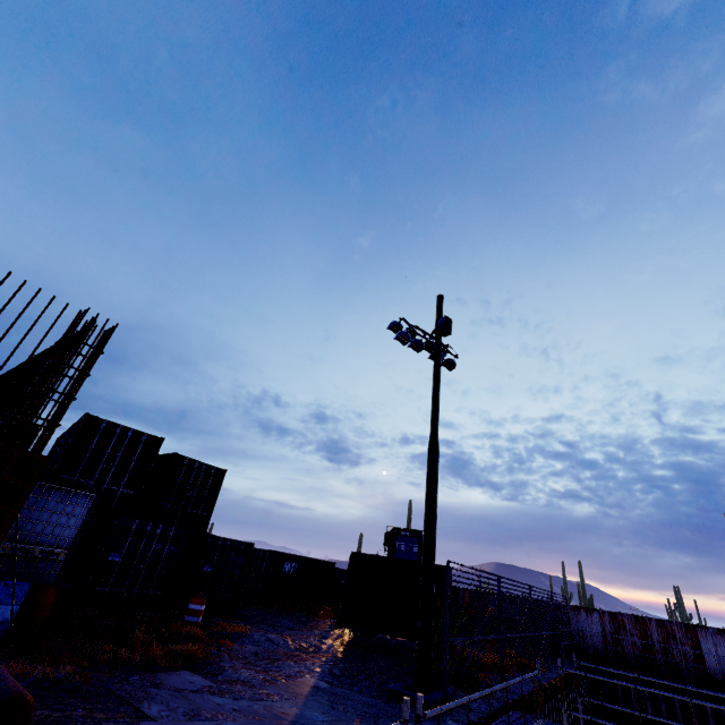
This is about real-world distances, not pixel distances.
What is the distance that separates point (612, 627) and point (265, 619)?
17942 mm

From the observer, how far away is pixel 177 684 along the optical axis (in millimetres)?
6188

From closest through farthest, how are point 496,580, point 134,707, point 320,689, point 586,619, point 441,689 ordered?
point 134,707
point 320,689
point 441,689
point 496,580
point 586,619

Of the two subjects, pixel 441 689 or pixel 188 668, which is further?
pixel 441 689

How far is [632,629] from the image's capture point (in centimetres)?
1862

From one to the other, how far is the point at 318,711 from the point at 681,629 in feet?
70.0

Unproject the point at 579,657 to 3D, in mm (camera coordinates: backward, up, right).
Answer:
(-18562, -15111, 11108)

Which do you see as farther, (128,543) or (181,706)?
(128,543)

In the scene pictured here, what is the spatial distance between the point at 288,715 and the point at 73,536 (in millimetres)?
6423

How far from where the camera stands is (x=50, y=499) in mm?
8242

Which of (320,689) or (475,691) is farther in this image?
(475,691)

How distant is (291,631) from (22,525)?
31.9 feet

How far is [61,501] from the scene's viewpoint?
8398 millimetres

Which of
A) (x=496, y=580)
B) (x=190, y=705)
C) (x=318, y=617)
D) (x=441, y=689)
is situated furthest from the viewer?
(x=318, y=617)

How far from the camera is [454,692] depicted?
7.61 metres

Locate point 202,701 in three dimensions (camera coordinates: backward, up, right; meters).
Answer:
(-5.66, -5.30, -2.50)

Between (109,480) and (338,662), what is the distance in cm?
851

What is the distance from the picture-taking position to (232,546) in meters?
14.2

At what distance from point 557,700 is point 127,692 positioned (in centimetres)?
1309

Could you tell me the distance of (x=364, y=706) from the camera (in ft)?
21.7

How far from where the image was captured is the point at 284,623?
15.0 metres

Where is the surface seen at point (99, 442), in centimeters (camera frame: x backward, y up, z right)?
(-1130, -249, -821)

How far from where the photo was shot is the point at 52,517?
27.0 ft
